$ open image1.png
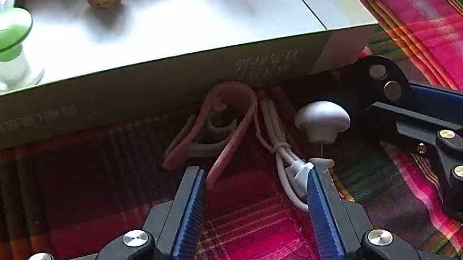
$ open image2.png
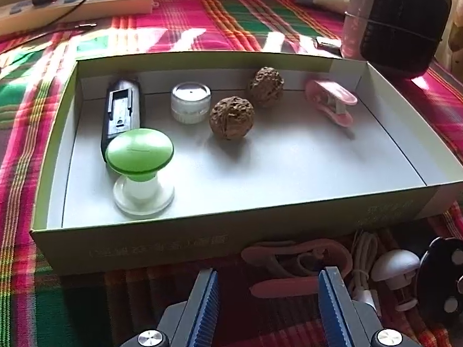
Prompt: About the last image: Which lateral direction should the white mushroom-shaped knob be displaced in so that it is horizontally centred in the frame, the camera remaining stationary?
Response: left

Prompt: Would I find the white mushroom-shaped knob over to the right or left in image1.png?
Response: right

